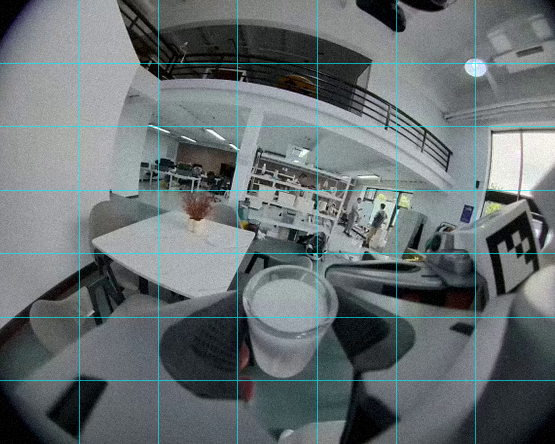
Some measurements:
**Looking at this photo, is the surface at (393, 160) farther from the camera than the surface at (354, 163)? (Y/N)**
N

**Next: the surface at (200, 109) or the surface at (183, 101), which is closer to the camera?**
the surface at (183, 101)

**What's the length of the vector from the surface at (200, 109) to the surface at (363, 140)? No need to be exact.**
4.1 meters

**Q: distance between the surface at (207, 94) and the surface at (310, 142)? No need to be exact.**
2.9 meters

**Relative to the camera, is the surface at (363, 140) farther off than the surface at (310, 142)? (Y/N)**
N

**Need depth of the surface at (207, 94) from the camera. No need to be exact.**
2.2 meters

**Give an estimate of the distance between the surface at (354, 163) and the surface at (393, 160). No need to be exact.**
2.1 meters

